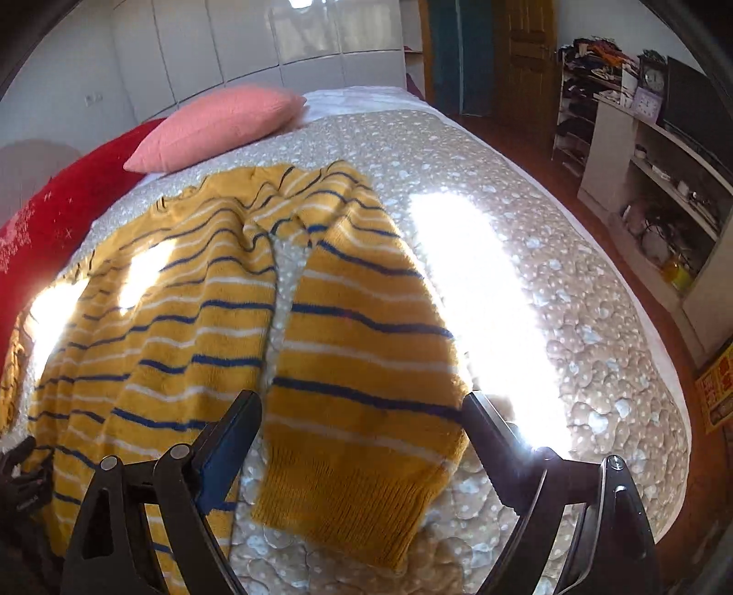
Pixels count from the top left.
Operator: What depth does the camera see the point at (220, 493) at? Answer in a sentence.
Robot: The point at (220, 493) sits about 2.6 inches away.
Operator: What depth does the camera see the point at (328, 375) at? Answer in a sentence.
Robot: The point at (328, 375) sits about 5.3 inches away.
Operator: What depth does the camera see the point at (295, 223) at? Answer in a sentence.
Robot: The point at (295, 223) sits about 9.3 inches away.
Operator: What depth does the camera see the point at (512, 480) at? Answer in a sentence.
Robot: The point at (512, 480) sits about 2.5 inches away.
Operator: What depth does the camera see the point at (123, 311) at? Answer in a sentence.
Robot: The point at (123, 311) sits about 8.0 inches away.
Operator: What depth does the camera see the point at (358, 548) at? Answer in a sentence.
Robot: The point at (358, 548) sits about 3.6 inches away.
